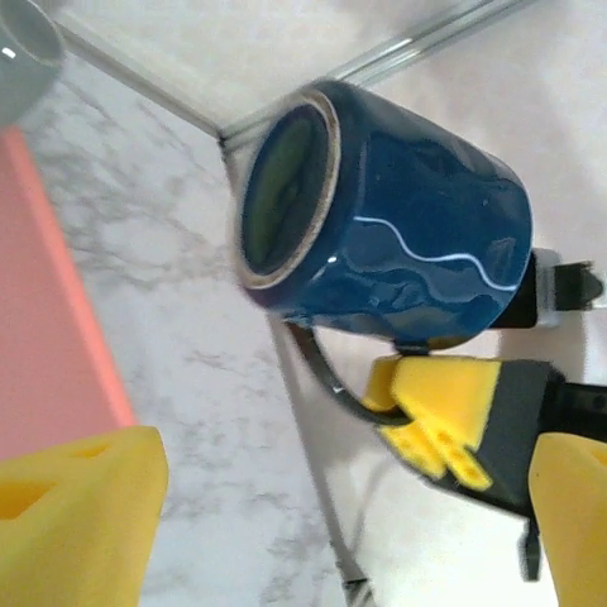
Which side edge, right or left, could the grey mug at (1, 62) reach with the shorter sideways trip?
left
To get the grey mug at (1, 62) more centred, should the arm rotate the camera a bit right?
no
